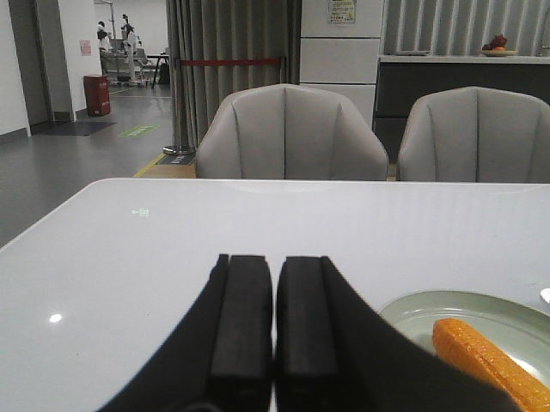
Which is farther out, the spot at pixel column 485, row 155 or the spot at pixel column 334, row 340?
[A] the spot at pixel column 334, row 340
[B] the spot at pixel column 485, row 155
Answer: [B] the spot at pixel column 485, row 155
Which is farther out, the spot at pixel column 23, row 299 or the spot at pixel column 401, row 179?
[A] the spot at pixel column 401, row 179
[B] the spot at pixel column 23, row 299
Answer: [A] the spot at pixel column 401, row 179
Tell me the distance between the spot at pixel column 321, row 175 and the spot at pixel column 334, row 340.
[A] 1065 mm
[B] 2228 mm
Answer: [A] 1065 mm
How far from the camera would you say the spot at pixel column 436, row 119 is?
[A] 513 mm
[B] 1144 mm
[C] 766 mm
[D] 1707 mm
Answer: [B] 1144 mm
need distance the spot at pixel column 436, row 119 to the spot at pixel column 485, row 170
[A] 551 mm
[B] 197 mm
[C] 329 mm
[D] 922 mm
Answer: [B] 197 mm
